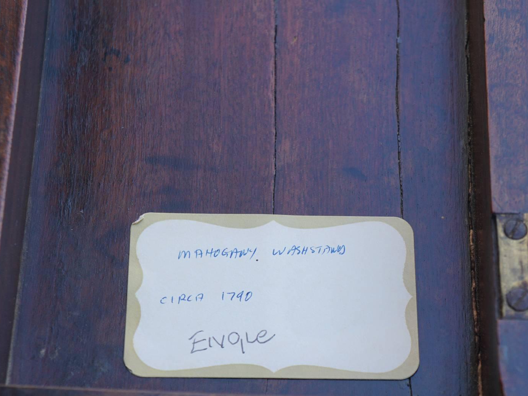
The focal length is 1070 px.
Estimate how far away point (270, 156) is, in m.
0.37
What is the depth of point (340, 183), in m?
0.37
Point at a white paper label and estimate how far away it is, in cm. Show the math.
Position in the image: (272, 298)
Endpoints: (129, 294), (415, 300)
Apparent size = √((415 - 129)² + (300 - 294)²) = 286 px
Real size ≈ 9.4 cm
Distance from the camera = focal length × real size / apparent size = 1070 × 9.4 / 286 = 35.2 cm
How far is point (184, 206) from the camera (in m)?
0.36
